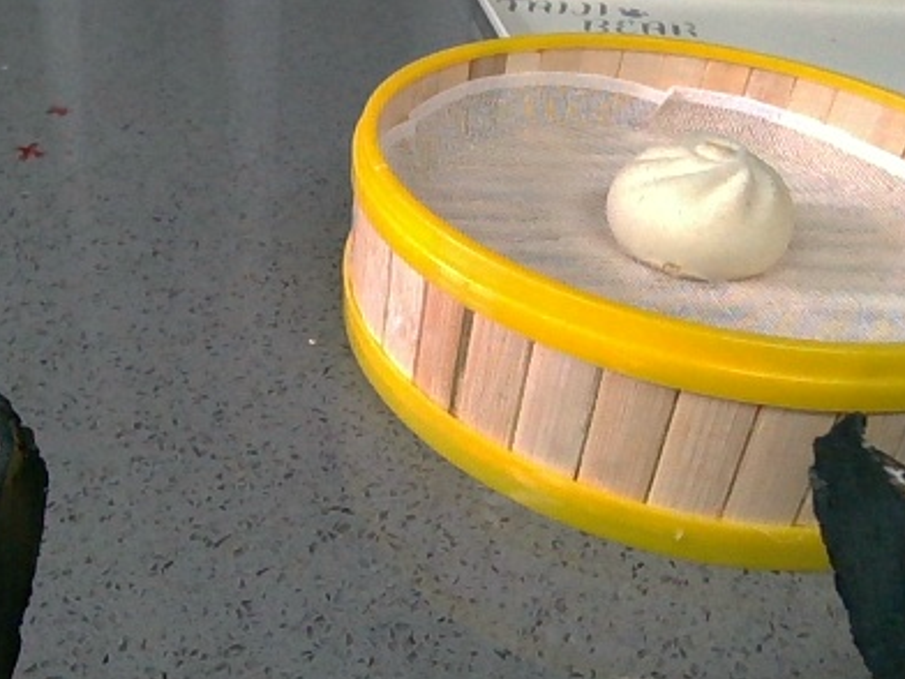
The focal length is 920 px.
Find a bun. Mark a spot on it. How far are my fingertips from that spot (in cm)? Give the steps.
Where the fingertips would meet: pixel (419, 463), depth ≈ 10.2 cm
Bun: pixel (702, 206), depth ≈ 28.5 cm
Forward = object depth - fingertip depth = 28.5 - 10.2 = 18.3 cm
Right of the fingertips ≈ 10.4 cm
Down from the fingertips ≈ -4.1 cm
Total distance = √(forward² + right² + down²) = √(18.3² + 10.4² + (-4.1)²) = 21.4 cm
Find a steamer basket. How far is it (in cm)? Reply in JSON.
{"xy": [596, 393], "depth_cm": 22.1}
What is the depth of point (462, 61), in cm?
36.0
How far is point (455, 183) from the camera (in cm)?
33.8
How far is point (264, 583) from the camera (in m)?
0.224
